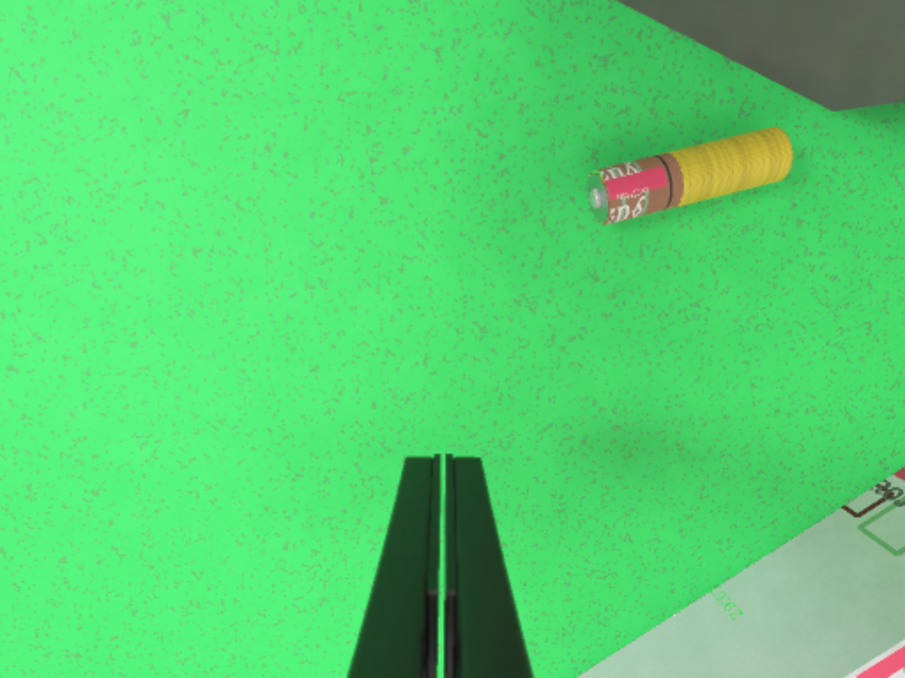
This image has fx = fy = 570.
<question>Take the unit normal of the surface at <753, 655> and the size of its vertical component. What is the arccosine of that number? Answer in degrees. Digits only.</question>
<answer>90</answer>
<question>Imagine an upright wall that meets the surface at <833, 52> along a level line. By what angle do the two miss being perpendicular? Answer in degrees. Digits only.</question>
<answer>90</answer>
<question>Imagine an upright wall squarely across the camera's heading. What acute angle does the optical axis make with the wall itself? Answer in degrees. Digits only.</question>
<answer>18</answer>
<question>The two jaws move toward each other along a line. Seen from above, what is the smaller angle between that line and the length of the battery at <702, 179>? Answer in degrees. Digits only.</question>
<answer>14</answer>
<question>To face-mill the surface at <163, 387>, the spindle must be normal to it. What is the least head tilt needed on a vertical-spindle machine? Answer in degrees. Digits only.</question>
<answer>0</answer>
